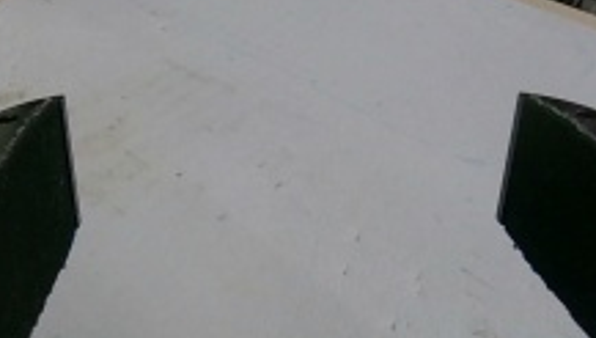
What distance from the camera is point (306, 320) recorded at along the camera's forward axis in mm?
215

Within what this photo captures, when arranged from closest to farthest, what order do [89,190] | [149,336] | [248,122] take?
[149,336], [89,190], [248,122]

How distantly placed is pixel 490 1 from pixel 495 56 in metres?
0.08

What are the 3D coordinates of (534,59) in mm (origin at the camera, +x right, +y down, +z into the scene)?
(144, -68, 382)

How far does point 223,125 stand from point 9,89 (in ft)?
0.37

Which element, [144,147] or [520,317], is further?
[144,147]

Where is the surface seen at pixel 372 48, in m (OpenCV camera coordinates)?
(0.044, -0.074, 0.368)

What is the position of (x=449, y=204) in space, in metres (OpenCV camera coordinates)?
(0.066, 0.016, 0.271)

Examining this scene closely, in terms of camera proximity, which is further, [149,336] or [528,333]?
[528,333]

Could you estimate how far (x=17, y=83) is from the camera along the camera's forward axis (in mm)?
296

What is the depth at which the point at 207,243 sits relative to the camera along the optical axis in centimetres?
23.5

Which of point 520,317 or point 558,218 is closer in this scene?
point 558,218

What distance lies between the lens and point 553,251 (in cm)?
10.2

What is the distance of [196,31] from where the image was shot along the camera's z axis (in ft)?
1.18

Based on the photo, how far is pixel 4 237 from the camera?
0.261 ft

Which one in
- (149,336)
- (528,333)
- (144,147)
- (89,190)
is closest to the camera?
(149,336)

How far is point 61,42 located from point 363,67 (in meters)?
0.17

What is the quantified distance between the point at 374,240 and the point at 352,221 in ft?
0.04

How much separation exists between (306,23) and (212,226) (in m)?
0.19

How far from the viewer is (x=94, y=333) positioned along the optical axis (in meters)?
0.20

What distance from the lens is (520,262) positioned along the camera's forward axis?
0.25 meters

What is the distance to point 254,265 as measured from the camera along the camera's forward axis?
23.0 cm

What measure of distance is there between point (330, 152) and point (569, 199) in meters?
0.19
